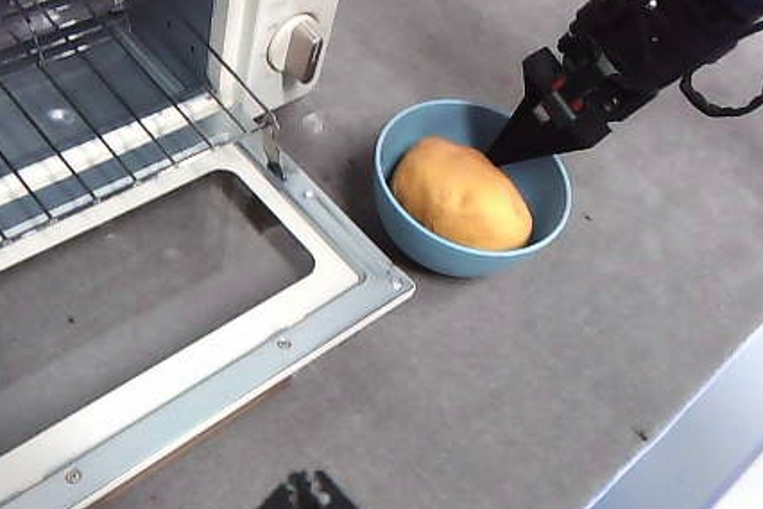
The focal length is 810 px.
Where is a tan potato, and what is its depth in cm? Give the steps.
Pixel: (446, 181)
Opposite edges: (407, 152), (522, 244)
Apparent size = √((522 - 407)² + (244 - 152)²) = 147 px
Physical size ≈ 8.8 cm
Depth = focal length · physical size / apparent size = 810 · 8.8 / 147 = 48.5 cm
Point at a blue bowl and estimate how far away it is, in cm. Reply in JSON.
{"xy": [466, 122], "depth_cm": 51.9}
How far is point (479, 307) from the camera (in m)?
0.502
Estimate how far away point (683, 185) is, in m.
0.592
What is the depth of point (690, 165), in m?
0.604
